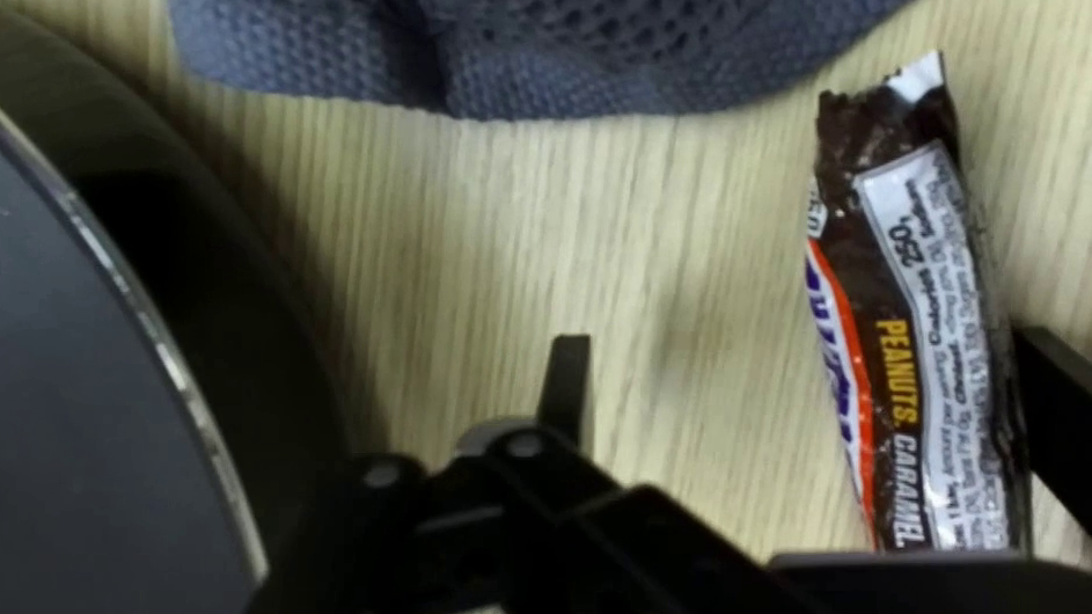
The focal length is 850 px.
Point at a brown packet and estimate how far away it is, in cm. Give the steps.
Location: (906, 309)
Opposite edges: (822, 339), (995, 297)
Size in the image = √((995 − 822)² + (339 − 297)²) = 178 px
Physical size ≈ 3.0 cm
Distance = focal length × physical size ÷ size in the image = 850 × 3.0 ÷ 178 = 14.3 cm
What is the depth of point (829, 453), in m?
0.180
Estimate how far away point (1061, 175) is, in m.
0.155
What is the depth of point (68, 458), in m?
0.238
